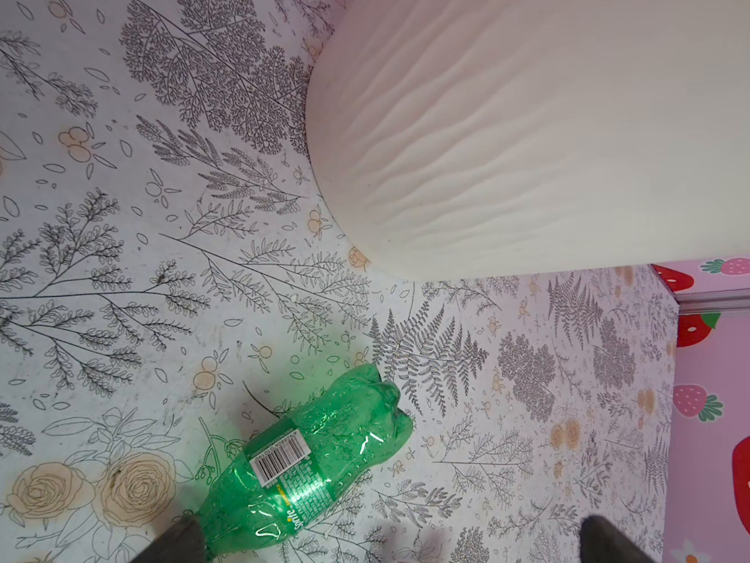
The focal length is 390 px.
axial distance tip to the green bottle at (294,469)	101 mm
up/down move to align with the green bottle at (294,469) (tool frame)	86 mm down
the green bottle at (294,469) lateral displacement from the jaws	56 mm left
